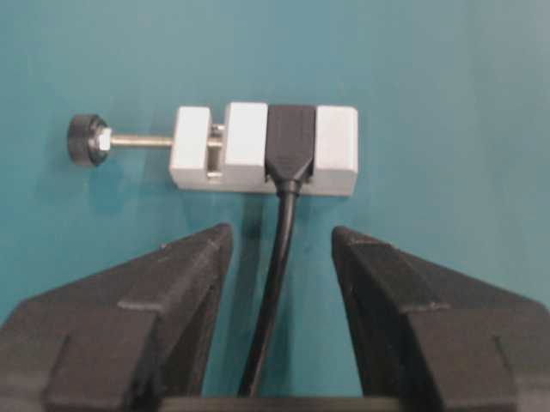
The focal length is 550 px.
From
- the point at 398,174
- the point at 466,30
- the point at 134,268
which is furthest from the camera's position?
the point at 466,30

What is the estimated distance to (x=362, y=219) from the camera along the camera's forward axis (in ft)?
0.627

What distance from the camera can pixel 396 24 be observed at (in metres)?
0.228

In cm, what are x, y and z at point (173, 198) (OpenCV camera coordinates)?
(-3.3, -0.1, 19.3)

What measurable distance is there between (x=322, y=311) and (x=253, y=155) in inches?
2.17

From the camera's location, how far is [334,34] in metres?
0.226

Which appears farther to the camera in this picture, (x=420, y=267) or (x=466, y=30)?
(x=466, y=30)

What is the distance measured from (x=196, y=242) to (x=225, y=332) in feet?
0.188

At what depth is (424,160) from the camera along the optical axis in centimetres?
20.1

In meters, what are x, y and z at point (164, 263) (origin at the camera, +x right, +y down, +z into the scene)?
(-0.020, 0.012, 0.108)

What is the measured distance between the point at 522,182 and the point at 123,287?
0.157 meters

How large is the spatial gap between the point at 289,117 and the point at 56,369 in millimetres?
129

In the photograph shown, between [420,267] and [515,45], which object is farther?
[515,45]

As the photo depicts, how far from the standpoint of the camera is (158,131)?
0.677 ft

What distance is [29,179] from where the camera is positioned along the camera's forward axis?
0.648 feet

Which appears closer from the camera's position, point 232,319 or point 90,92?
point 232,319

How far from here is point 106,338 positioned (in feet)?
0.248

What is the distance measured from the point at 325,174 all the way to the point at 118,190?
0.074 metres

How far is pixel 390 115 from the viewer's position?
20.9 centimetres

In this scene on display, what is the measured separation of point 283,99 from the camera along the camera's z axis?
21.3 cm

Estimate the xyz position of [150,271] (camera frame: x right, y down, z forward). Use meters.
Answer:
(-0.022, 0.013, 0.102)

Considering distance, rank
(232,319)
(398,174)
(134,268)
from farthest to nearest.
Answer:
(398,174) → (232,319) → (134,268)
